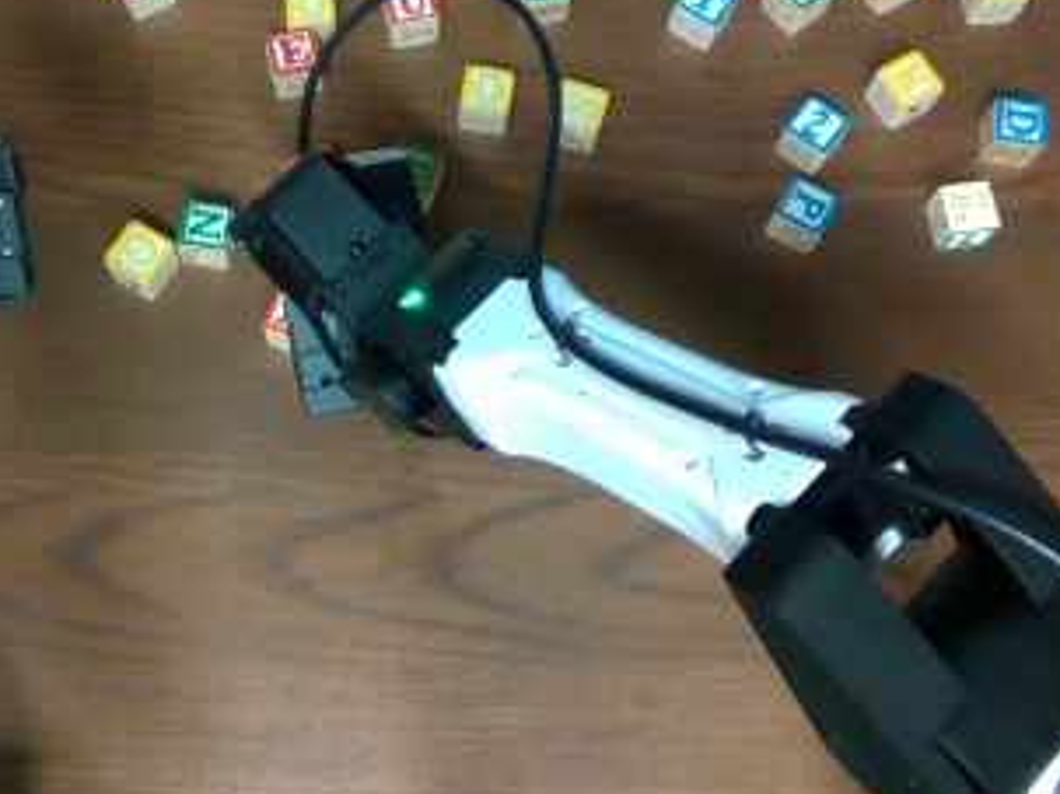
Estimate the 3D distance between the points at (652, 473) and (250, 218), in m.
0.251
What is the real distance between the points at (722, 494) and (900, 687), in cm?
7.7
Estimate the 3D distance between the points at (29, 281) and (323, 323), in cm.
20.8
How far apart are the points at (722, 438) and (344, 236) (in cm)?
23.3
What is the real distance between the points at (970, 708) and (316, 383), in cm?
41.0
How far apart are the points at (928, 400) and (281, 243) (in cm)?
31.7
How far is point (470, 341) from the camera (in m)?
0.622
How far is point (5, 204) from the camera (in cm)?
63.6
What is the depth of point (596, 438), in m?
0.563
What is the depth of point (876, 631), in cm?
47.1
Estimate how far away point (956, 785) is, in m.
0.476
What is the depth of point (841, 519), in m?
0.503
